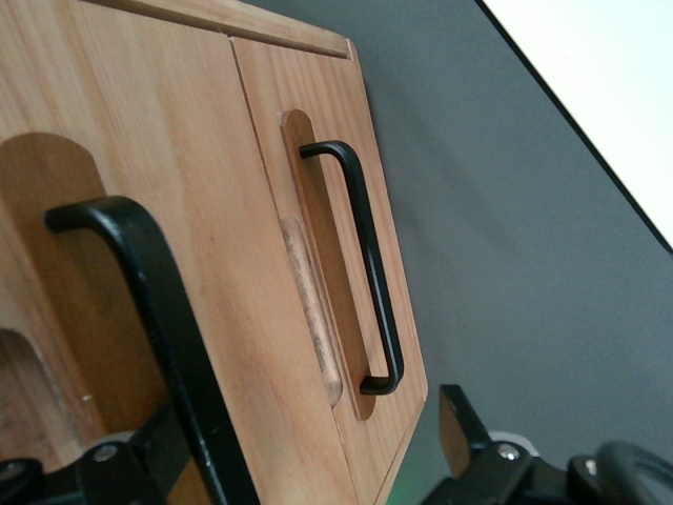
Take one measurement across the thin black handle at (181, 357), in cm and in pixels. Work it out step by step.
Physical size ≈ 9.2 cm
Endpoints: (88, 202), (246, 465)
Apparent size = √((246 - 88)² + (465 - 202)²) = 307 px
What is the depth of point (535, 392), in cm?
36.3
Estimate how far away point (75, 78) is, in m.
0.13
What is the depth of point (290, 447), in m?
0.21
